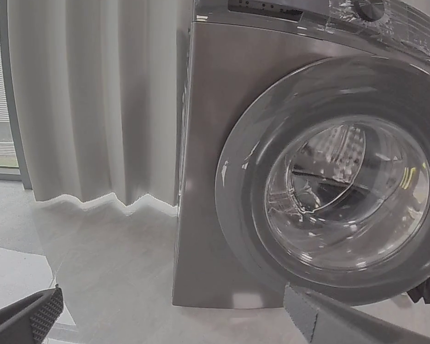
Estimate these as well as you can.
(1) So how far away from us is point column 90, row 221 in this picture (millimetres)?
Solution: 920 mm.
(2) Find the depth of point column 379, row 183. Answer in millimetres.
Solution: 516 mm, roughly.
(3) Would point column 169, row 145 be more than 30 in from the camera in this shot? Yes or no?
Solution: Yes
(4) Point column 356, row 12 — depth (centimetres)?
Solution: Looks like 33.5 cm.
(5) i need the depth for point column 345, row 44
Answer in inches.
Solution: Estimated at 14.3 in.
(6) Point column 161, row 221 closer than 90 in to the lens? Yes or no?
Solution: Yes
